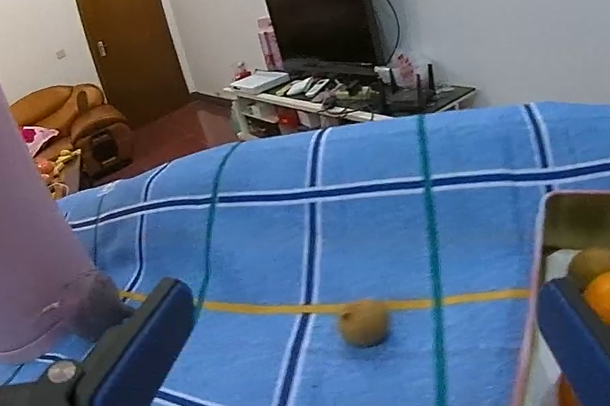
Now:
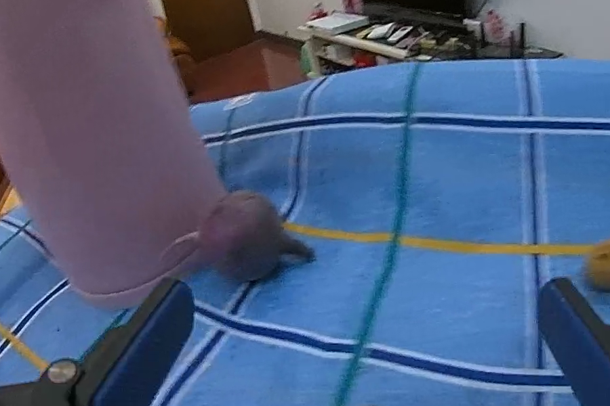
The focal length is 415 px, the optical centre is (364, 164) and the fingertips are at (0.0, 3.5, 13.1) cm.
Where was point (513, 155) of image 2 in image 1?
[297, 224]
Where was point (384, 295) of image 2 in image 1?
[181, 350]
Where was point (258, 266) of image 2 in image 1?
[97, 329]
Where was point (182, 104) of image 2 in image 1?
[49, 199]
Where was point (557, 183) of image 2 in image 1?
[335, 246]
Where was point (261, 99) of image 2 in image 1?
[119, 187]
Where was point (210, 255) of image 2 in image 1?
[67, 321]
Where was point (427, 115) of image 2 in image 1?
[227, 194]
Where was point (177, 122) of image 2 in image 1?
[46, 214]
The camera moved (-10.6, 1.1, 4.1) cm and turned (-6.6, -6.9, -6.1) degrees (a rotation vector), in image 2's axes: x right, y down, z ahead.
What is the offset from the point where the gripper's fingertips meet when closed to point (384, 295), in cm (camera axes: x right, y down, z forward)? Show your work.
Same point in image 1: (181, 350)
Lens distortion: too large to triangulate
Depth ≈ 20.2 cm
Right of the camera ≈ 1.0 cm
Down from the camera ≈ 6.6 cm
From the fingertips = (right, down, depth) - fingertips = (1.0, 6.6, 20.2) - (0.0, 3.5, 13.1) = (1.0, 3.1, 7.1) cm
Would closing now pinch that exact spot? no
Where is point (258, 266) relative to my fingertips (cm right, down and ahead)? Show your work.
Same point in image 1: (97, 329)
Lens distortion: too large to triangulate
Depth ≈ 21.4 cm
Right of the camera ≈ -5.7 cm
Down from the camera ≈ 5.5 cm
From the fingertips = (right, down, depth) - fingertips = (-5.7, 5.5, 21.4) - (0.0, 3.5, 13.1) = (-5.7, 2.0, 8.3) cm
Would closing now pinch that exact spot? no
